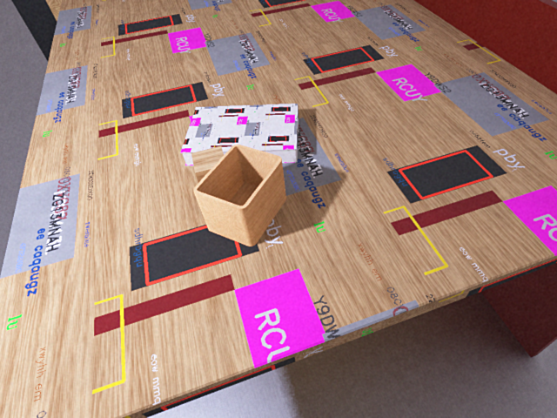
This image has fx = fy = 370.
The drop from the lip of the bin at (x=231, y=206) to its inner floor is 7.2cm.
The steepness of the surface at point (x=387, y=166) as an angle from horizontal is 0°.
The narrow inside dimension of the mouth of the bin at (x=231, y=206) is 6.9cm.
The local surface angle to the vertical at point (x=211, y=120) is 90°.
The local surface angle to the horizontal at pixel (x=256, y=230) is 90°.
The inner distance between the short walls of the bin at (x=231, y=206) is 9.3cm.
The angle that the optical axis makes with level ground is 49°.
